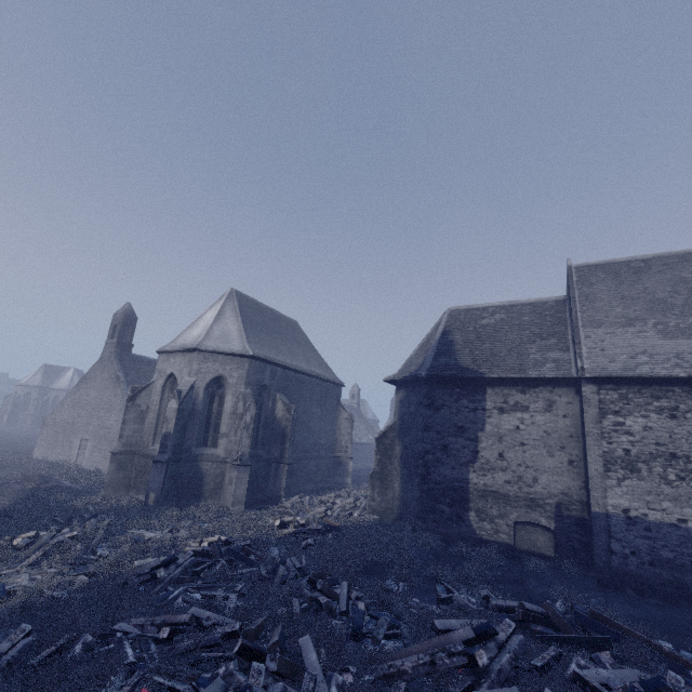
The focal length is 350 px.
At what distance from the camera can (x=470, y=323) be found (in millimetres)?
18391

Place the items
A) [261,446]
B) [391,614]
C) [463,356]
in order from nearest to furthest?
[391,614]
[463,356]
[261,446]

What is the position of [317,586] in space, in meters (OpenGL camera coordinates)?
(-0.69, -5.79, -8.32)

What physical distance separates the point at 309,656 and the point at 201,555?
5.66 metres

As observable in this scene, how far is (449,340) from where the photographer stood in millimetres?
17828

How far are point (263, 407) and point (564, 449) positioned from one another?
14.5 m

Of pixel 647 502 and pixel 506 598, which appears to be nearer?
pixel 506 598

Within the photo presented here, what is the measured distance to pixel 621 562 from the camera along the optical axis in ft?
36.9

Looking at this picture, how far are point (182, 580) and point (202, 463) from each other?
26.2 ft

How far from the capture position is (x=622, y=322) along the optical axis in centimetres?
1402

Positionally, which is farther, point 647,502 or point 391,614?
point 647,502

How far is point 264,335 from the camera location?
21219mm

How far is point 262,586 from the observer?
835cm

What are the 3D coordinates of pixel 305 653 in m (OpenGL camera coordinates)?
(-0.69, -5.25, -5.90)

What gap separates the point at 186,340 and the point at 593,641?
1892cm

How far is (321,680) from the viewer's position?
5340 millimetres

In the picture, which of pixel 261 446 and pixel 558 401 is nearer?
pixel 558 401

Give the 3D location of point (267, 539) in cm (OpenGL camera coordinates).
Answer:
(-286, -703, -1260)

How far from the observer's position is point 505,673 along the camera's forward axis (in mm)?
6102

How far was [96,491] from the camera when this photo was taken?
17219mm

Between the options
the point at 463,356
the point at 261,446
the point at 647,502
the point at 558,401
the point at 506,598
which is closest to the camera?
the point at 506,598

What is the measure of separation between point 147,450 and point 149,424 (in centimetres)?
126

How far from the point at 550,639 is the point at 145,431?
17799mm
